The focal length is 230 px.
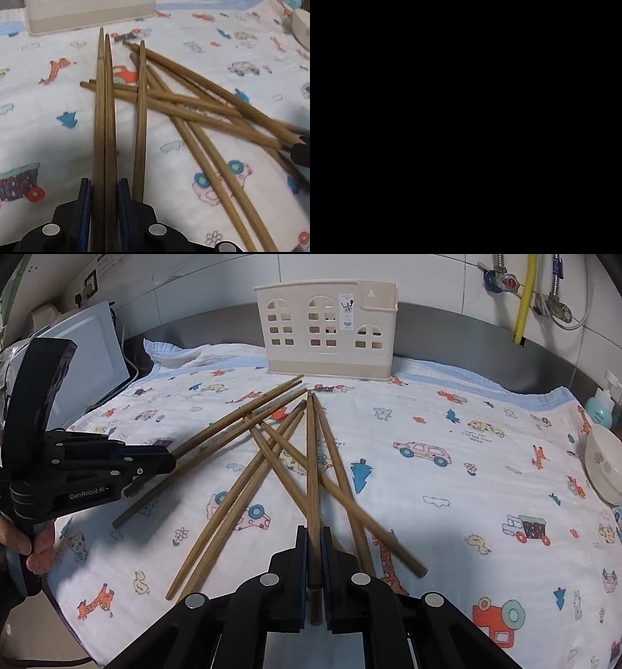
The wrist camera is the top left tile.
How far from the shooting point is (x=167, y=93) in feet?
0.659

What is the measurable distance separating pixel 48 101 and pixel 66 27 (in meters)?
0.136

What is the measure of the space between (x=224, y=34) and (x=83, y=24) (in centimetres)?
21.5

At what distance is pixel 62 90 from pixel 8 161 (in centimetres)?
8.1

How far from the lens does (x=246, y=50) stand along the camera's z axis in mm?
311

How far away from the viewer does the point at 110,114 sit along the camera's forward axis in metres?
0.170

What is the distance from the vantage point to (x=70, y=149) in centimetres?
15.1

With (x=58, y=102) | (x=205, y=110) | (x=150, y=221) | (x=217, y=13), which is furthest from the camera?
(x=217, y=13)

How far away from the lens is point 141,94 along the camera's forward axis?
189mm

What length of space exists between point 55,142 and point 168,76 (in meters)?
0.128

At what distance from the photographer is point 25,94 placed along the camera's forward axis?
0.175m

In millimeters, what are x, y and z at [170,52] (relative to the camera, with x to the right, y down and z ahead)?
(21, -86, 260)

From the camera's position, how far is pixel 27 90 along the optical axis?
179 millimetres

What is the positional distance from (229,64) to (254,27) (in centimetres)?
20.0

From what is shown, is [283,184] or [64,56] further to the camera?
[64,56]

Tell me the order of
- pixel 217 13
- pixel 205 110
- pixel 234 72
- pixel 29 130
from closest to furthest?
pixel 29 130, pixel 205 110, pixel 234 72, pixel 217 13

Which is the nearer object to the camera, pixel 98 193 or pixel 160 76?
pixel 98 193

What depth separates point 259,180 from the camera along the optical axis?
0.550ft

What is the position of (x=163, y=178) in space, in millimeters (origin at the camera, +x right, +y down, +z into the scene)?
(6, 35, 153)

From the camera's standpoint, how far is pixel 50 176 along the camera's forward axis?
135 millimetres

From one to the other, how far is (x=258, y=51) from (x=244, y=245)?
0.287 meters

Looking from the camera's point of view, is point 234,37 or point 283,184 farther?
point 234,37

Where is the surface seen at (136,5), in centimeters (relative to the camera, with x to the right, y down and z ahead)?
(-1.9, -17.0, 29.2)
